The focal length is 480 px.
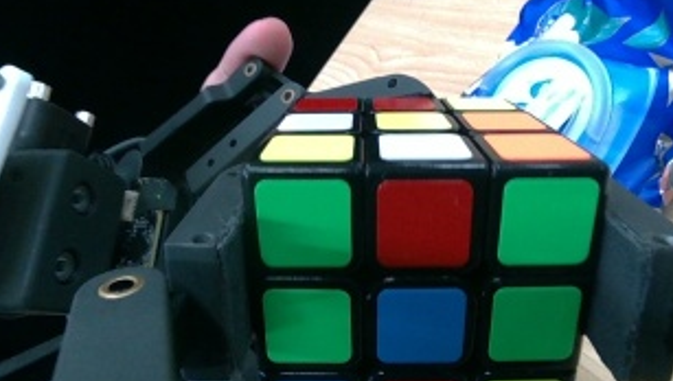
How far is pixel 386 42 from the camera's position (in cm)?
42.4

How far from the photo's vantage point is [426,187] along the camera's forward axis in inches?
2.82

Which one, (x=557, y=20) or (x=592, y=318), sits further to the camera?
(x=557, y=20)

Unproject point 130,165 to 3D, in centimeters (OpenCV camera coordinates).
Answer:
(-6.8, -0.9, 16.3)

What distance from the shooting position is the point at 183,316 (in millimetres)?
68

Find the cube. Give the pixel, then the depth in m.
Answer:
[421, 231], 0.073 m

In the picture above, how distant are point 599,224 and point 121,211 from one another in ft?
0.423

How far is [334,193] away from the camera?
7.3cm

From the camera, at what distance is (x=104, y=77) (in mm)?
902

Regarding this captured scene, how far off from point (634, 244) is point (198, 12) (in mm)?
947

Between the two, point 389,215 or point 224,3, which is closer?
point 389,215

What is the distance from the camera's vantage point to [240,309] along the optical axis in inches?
2.94

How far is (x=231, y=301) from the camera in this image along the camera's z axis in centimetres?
7.1

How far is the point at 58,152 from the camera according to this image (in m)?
0.126

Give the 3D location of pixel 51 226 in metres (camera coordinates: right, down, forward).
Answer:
(-0.070, 0.009, 0.122)

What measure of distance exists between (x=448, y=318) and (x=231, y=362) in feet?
0.113

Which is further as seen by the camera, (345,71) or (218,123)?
(345,71)
